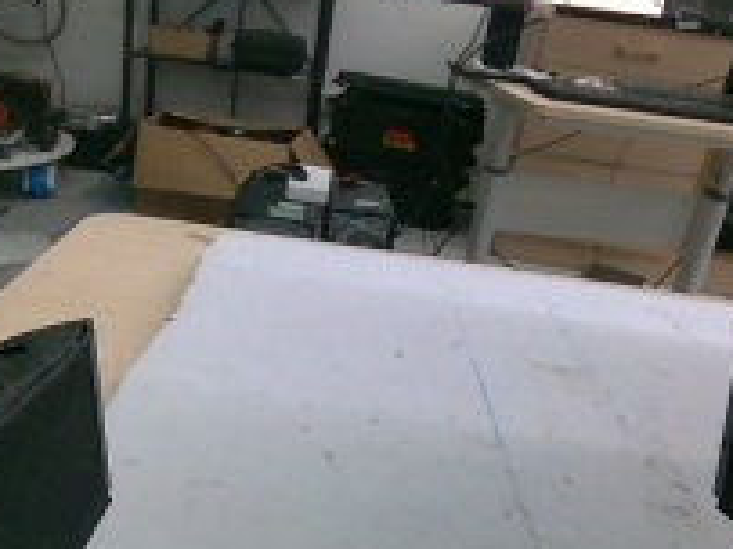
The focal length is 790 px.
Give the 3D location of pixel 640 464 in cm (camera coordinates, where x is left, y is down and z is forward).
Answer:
(-10.0, 6.9, 28.6)

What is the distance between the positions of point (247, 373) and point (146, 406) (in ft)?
0.153

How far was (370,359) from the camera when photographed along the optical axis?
13.24 inches

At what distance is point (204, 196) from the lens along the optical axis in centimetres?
257.6

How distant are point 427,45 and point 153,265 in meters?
2.966

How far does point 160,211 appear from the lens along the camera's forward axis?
2.617 meters

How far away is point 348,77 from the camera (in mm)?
2840

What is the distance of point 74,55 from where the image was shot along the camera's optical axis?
10.537 feet

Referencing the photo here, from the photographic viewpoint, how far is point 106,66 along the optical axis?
3223mm

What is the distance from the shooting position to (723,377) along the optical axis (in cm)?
37.8

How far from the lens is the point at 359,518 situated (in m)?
0.230

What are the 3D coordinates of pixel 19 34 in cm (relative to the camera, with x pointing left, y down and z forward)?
(137.0, -94.6, 310.1)

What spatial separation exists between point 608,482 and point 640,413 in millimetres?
64

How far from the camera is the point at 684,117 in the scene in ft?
5.292

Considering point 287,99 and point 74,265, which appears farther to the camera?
point 287,99

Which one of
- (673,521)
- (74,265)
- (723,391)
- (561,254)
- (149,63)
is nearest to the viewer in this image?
(673,521)

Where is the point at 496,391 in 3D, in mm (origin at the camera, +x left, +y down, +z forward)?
(-54, 49, 325)

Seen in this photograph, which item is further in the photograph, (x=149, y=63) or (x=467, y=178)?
(x=149, y=63)

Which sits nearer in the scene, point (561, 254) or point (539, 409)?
point (539, 409)

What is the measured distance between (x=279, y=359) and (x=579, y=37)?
2526mm

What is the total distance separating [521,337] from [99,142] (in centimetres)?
297.1

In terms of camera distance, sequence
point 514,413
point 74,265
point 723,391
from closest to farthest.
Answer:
point 514,413 → point 723,391 → point 74,265

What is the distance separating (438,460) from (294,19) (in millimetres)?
3231
